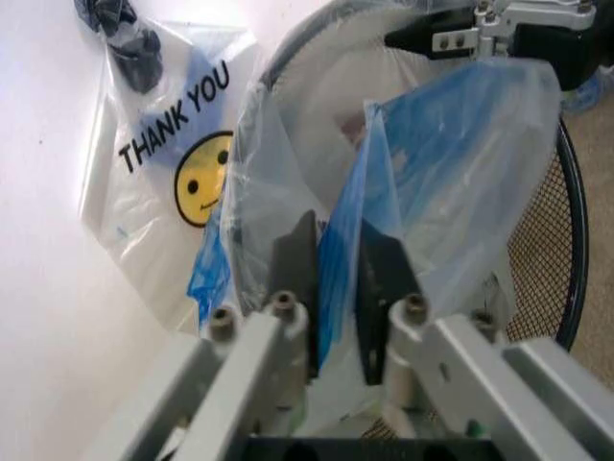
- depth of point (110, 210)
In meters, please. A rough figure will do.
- 0.39 meters from the camera.
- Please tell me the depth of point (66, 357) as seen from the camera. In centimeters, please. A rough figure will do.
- 39 centimeters or so.
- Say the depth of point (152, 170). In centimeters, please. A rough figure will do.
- I'd estimate 40 centimeters.
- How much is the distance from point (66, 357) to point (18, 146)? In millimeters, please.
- Just about 195 millimeters.
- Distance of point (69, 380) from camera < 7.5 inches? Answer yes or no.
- no
